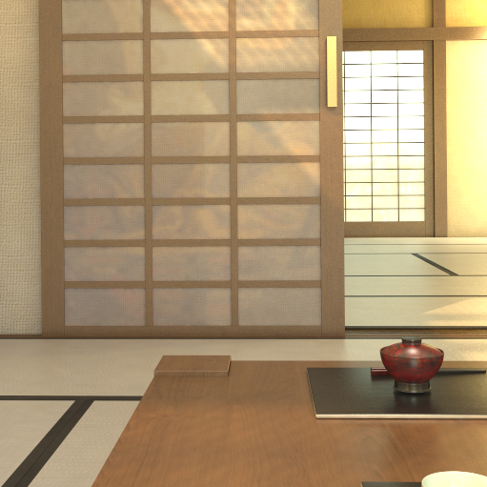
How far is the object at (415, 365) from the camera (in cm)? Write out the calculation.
Endpoints: (381, 357), (443, 357)
Actual size: about 10.0 cm
Apparent size = 443 - 381 = 62 px
Focal length: about 850 px
Distance from the camera = focal length * actual size / apparent size = 850 * 10.0 / 62 = 137.1 cm
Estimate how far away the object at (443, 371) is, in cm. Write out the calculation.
Endpoints: (370, 372), (486, 372)
Actual size: about 20.0 cm
Apparent size = 486 - 370 = 116 px
Distance from the camera = focal length * actual size / apparent size = 850 * 20.0 / 116 = 146.6 cm
